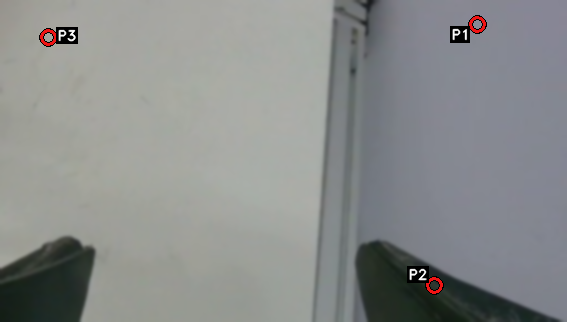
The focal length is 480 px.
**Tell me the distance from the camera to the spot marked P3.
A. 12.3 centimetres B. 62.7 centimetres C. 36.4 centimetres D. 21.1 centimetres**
C.

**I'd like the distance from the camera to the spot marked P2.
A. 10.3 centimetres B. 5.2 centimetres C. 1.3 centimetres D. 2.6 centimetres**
A.

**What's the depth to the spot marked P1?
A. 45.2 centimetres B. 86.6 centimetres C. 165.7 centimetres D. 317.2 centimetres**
A.

